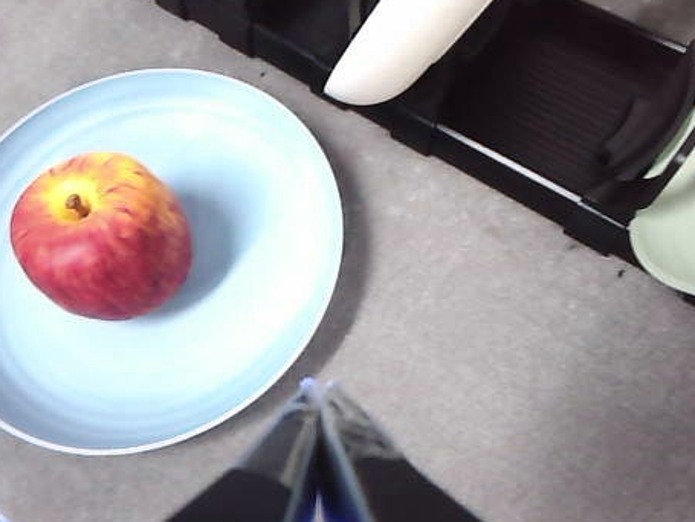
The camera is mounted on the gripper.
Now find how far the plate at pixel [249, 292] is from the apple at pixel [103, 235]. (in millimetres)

81mm

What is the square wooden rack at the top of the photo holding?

The rack is not wooden; it looks like black plastic or metal, and it has a cream-white item and a pale green item in it.

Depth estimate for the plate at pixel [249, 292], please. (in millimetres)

331mm

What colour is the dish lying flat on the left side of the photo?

Light blue

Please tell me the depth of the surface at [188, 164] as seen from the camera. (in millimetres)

365mm

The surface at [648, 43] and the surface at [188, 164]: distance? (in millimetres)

243mm

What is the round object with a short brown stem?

It is an apple.

